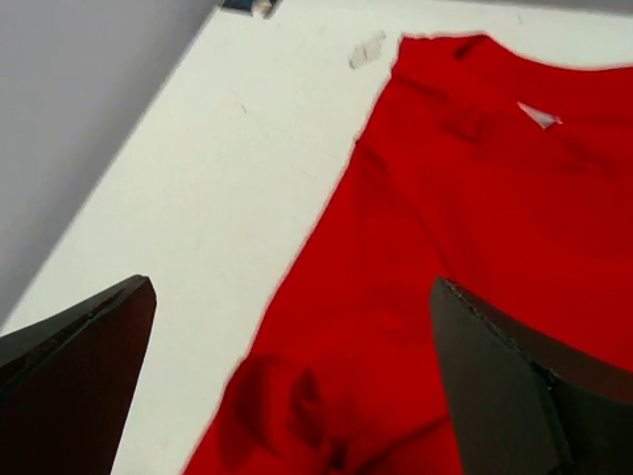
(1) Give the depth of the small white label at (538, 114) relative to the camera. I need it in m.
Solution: about 0.260 m
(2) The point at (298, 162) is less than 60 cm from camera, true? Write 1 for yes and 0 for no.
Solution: 1
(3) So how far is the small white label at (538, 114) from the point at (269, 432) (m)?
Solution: about 0.215 m
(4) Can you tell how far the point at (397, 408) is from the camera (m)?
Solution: about 0.238 m
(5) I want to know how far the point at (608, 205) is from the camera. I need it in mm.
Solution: about 214 mm
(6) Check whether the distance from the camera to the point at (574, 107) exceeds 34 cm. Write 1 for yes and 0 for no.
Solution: 0
